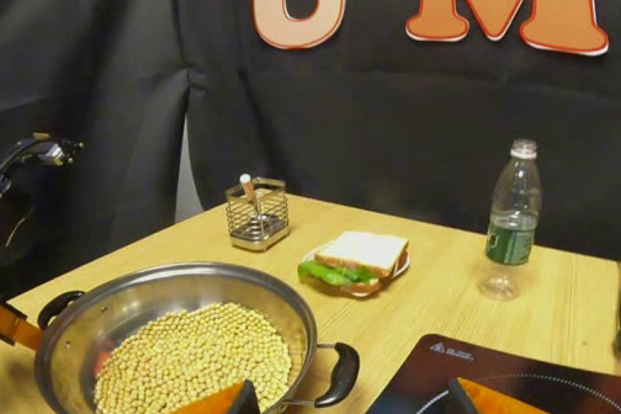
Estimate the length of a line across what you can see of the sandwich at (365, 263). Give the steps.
Physical span ≈ 11.7 cm
Edges: (311, 257), (399, 267)
Span in the image = √((399 − 311)² + (267 − 257)²) = 89 px
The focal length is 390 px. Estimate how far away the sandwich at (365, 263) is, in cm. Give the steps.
Depth = focal length × physical span ÷ span in the image = 390 × 11.7 ÷ 89 = 51.3 cm
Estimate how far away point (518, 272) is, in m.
0.473
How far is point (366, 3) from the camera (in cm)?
59.8
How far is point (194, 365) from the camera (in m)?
0.343
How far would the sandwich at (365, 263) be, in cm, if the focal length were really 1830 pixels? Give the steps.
Depth = focal length × physical span ÷ span in the image = 1830 × 11.7 ÷ 89 = 240.6 cm
